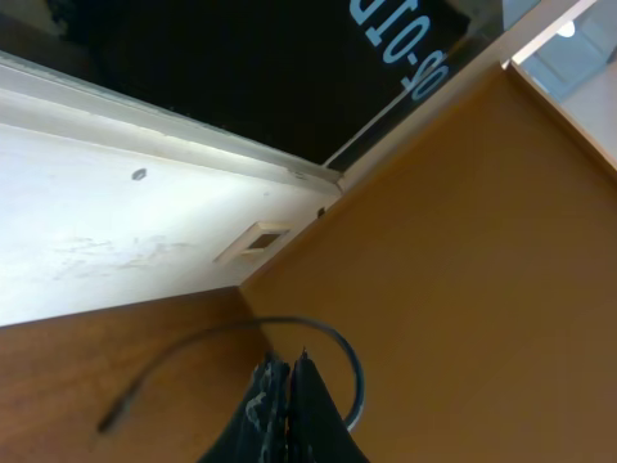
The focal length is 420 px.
Input: By how much does the camera's distance to the surface at 171,327 exceed its distance to the surface at 37,354 (cm)?
Output: ~23.4 centimeters
Input: Depth reading at the surface at 203,98 (cm)?
Output: ~51.3 centimeters
Input: Which object lies further away from the lens, the surface at 278,171 or the surface at 253,296?
Output: the surface at 253,296
Input: So how far away from us is the surface at 82,329 in this picture (cm)?
Output: ~67.0 centimeters
Input: Distance of the surface at 370,61 relative to the surface at 171,327 (cm)?
Output: ~61.1 centimeters
Input: Along the viewing direction, how far away is the surface at 370,61 (cm)?
Output: ~64.7 centimeters
Input: what is distance between the surface at 82,329 and the surface at 203,98
In cm, please.
Output: ~43.5 centimeters
Input: how far apart the surface at 278,171 and the surface at 37,354
In cm, please.
Output: ~45.9 centimeters
